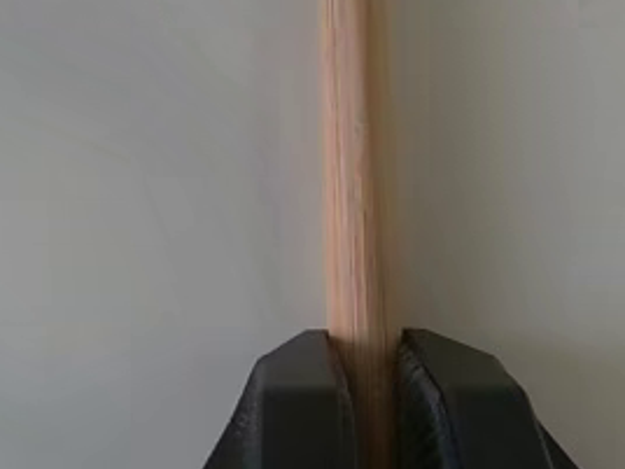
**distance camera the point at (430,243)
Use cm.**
The depth is 10.5 cm.

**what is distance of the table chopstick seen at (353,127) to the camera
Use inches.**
4.1 in, roughly.

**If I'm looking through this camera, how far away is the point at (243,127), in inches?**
It's about 4.4 in away.

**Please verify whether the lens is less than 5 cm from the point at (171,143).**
no

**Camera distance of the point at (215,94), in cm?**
The camera is 11.3 cm from the point at (215,94).

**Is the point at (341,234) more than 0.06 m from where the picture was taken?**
yes

